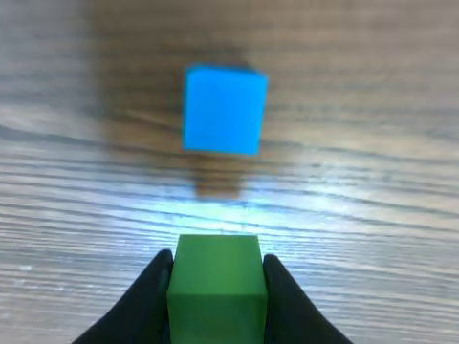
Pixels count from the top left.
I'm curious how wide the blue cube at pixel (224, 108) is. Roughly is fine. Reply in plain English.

I'd say 28 mm.

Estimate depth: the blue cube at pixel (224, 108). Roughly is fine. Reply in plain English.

It's 108 mm away.

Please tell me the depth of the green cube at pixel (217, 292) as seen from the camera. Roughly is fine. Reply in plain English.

I'd say 80 mm.

